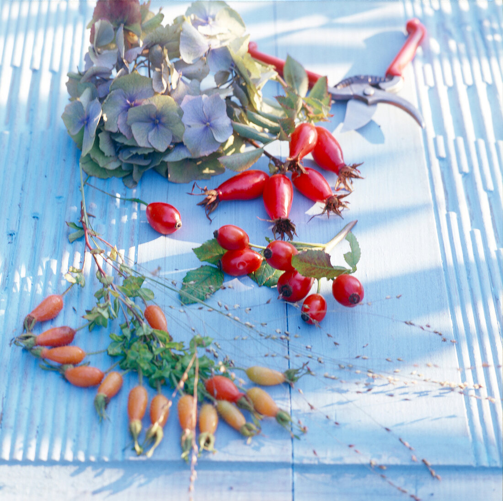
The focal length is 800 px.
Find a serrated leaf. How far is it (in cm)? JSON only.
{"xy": [316, 265], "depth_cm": 55.8}
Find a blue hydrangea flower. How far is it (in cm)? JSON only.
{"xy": [205, 123], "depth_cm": 63.3}
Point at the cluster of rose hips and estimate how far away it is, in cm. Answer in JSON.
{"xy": [290, 276], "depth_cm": 57.2}
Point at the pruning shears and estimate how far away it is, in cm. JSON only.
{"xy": [367, 84], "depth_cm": 71.4}
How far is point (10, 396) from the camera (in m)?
0.546
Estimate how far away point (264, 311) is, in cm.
58.4
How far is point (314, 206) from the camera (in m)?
0.647
